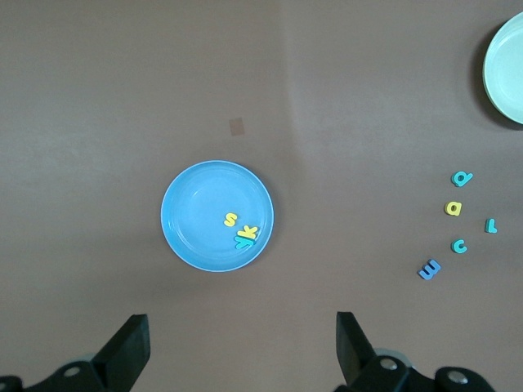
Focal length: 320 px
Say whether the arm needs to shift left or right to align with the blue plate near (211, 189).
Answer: That's left.
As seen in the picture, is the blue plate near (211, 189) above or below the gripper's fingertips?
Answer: In the picture, the blue plate near (211, 189) is above the gripper's fingertips.
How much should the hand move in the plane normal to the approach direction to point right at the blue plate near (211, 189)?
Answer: Shift 3.3 in left and 1.7 in up.
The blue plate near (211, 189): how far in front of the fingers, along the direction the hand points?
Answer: 16.1 in from the fingertips.
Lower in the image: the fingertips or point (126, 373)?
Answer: Point (126, 373) is lower in the image.
